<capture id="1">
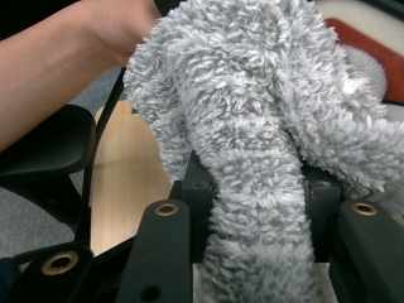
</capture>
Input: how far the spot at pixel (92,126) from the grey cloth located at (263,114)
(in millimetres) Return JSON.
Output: {"estimate_mm": 285}
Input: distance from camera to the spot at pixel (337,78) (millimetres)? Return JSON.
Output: {"estimate_mm": 82}
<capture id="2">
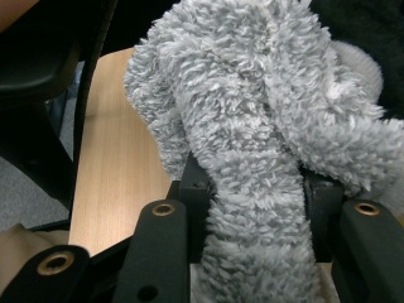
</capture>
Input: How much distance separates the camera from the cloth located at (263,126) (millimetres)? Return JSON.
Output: {"estimate_mm": 83}
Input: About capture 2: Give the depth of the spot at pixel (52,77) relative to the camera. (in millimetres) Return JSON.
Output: {"estimate_mm": 230}
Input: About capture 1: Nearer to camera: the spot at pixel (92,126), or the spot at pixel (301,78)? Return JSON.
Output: {"estimate": "spot at pixel (301,78)"}
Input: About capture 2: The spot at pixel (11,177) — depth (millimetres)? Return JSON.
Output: {"estimate_mm": 1208}
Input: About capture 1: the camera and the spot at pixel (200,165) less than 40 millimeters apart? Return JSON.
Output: {"estimate": false}
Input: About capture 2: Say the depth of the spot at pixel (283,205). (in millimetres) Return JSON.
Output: {"estimate_mm": 77}
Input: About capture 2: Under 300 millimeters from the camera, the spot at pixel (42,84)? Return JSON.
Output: {"estimate": true}
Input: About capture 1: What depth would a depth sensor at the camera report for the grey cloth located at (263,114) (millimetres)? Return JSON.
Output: {"estimate_mm": 84}
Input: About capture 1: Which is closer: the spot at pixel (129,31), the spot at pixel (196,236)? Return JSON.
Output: {"estimate": "spot at pixel (196,236)"}
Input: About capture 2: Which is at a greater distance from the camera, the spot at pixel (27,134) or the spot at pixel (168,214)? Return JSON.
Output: {"estimate": "spot at pixel (27,134)"}
